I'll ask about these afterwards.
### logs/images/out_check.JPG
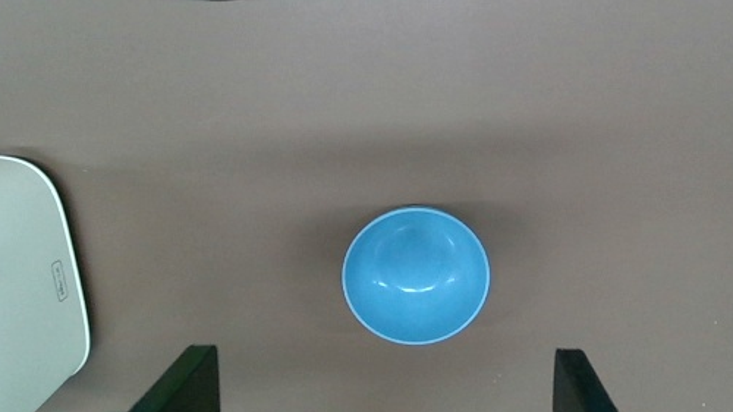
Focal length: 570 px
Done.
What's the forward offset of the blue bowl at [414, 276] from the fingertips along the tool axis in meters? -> 0.392 meters
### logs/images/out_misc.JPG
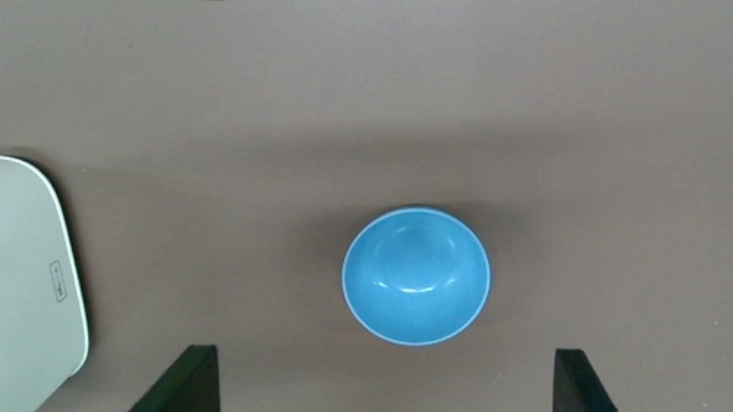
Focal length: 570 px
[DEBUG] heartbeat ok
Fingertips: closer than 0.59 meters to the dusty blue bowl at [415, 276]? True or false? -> True
